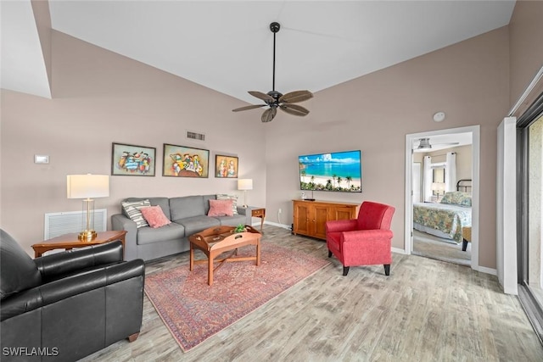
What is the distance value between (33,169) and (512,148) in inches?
236

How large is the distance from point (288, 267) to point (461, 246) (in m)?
3.45

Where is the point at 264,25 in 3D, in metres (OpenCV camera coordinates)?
(-0.10, -2.10, 2.83)

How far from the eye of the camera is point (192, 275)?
2734 mm

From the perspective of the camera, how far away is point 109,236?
2.63 metres

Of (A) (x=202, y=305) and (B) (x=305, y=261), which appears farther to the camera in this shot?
(B) (x=305, y=261)

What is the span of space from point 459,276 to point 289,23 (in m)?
4.04

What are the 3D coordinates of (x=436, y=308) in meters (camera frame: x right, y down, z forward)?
(1.64, 1.27, 2.09)

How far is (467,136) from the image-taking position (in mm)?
5117

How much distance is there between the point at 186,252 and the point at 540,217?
4.69 meters

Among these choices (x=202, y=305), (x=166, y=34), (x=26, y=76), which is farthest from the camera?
(x=166, y=34)

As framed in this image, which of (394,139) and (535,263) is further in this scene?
(394,139)

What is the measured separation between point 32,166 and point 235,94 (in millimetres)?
3815

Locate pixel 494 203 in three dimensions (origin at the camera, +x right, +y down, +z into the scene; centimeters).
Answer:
(306, 31, 288)

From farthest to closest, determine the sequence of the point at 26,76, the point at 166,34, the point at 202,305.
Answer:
the point at 166,34
the point at 26,76
the point at 202,305

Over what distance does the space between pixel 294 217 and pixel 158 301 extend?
3166mm

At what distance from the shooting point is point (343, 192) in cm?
447

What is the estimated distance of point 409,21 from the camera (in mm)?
2740

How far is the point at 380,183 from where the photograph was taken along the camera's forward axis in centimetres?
394

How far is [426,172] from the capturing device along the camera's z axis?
24.8 feet

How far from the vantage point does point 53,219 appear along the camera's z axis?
2979 mm

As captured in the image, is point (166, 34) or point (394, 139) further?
point (394, 139)

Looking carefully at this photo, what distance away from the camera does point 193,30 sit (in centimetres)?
296
